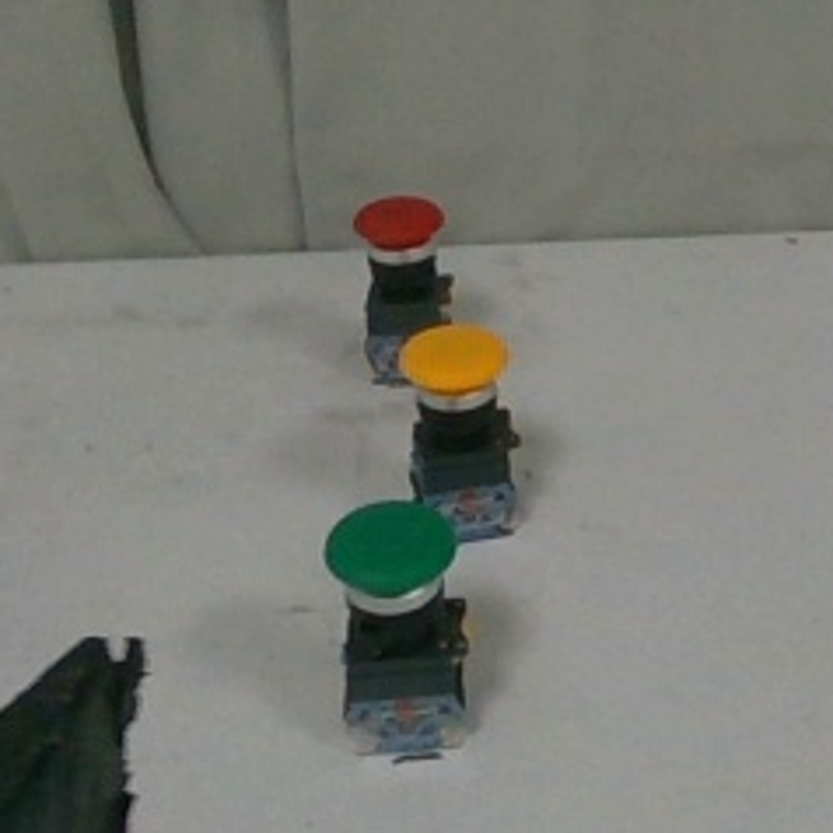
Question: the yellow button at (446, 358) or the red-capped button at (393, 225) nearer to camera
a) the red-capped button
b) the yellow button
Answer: b)

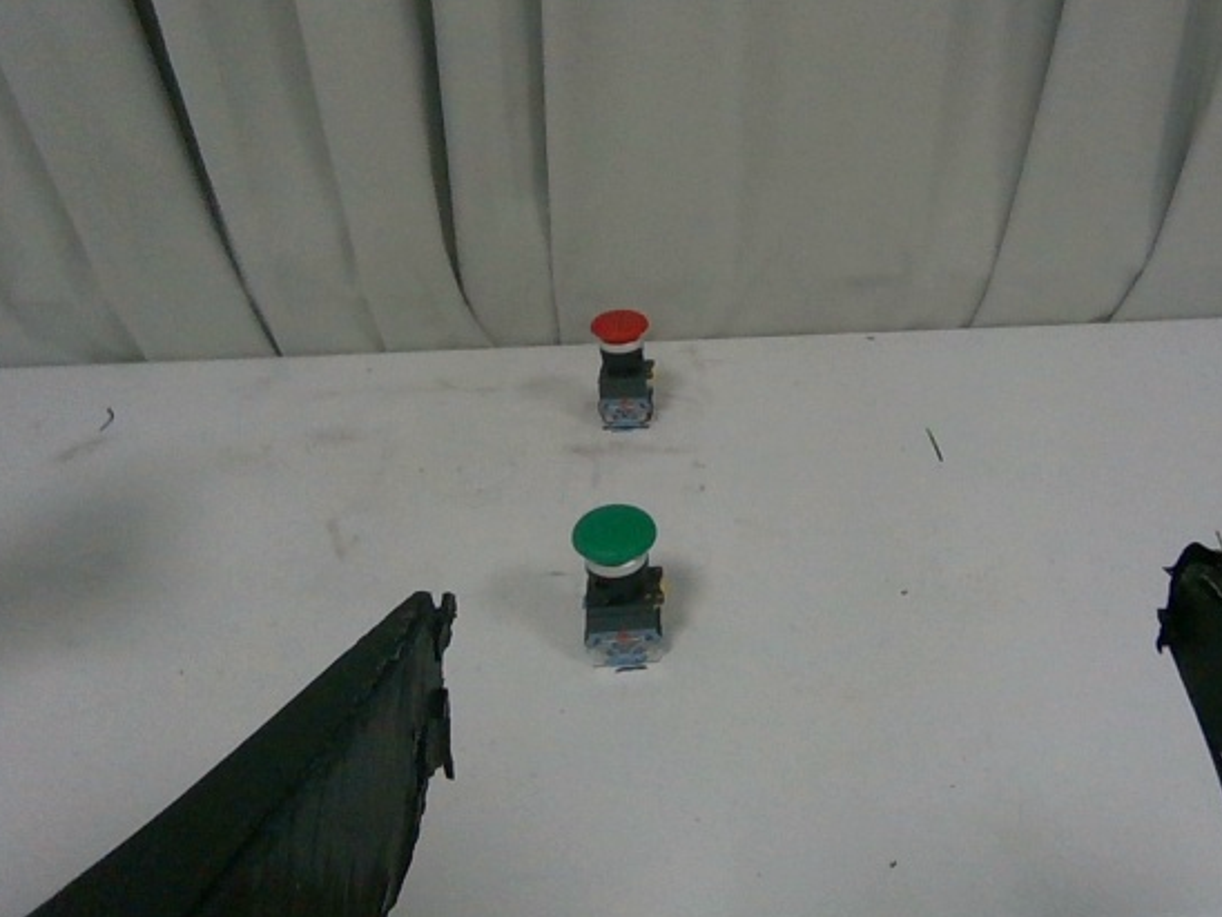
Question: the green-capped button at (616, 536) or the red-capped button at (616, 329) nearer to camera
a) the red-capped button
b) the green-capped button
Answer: b)

